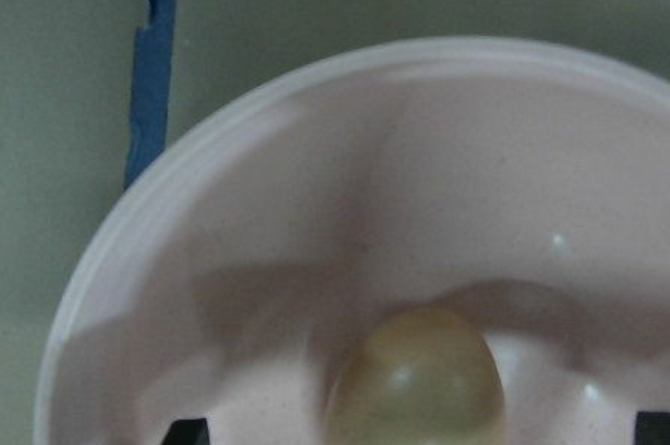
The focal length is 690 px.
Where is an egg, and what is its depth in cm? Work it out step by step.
Position in the image: (413, 423)
Edge pixels: (323, 424), (503, 424)
Size in pixels = 503 - 323 = 180 px
Physical size ≈ 4.2 cm
Depth = focal length * physical size / size in pixels = 690 * 4.2 / 180 = 16.1 cm
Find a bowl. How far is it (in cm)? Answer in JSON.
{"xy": [639, 265], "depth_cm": 16.7}
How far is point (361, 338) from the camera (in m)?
0.183
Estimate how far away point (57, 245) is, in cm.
18.7
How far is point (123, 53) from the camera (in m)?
0.181
